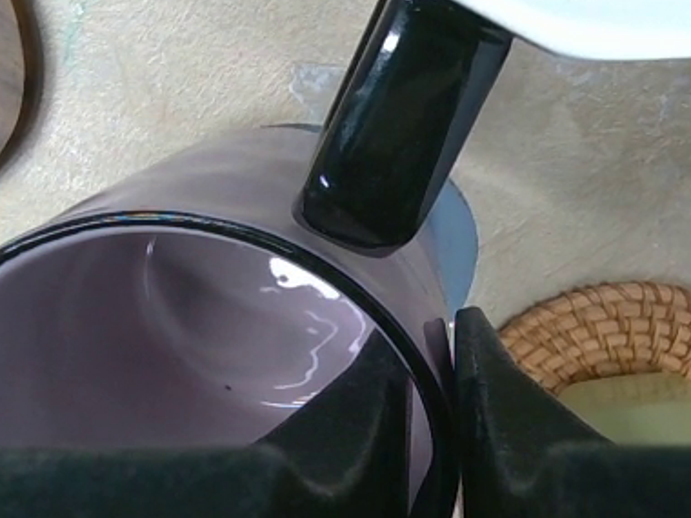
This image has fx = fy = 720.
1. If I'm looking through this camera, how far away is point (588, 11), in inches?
2.8 inches
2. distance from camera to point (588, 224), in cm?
19.4 centimeters
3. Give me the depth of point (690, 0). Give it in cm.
7.5 centimeters
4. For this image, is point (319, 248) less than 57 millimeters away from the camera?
no
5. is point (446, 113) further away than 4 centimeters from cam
yes
